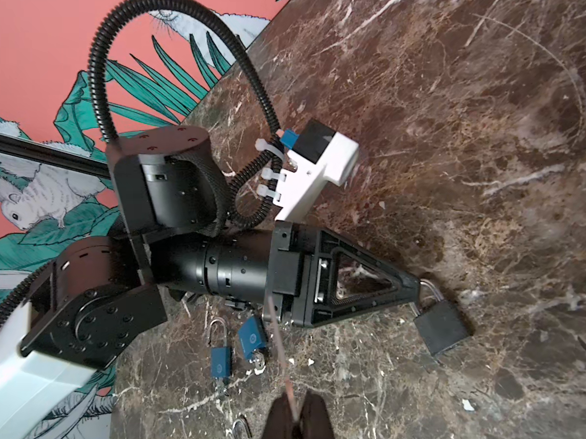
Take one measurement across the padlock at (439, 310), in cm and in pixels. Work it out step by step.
Actual span: about 3.2 cm
Edges: (416, 325), (453, 302)
Span in the image = sqrt((453 - 416)^2 + (325 - 302)^2) = 44 px
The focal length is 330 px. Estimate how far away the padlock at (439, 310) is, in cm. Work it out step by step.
Depth = focal length * actual span / span in the image = 330 * 3.2 / 44 = 24.0 cm
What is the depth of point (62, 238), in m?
0.808
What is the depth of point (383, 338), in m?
0.277
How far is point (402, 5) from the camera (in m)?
0.317
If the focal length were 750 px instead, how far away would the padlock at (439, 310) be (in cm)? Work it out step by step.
Depth = focal length * actual span / span in the image = 750 * 3.2 / 44 = 54.5 cm
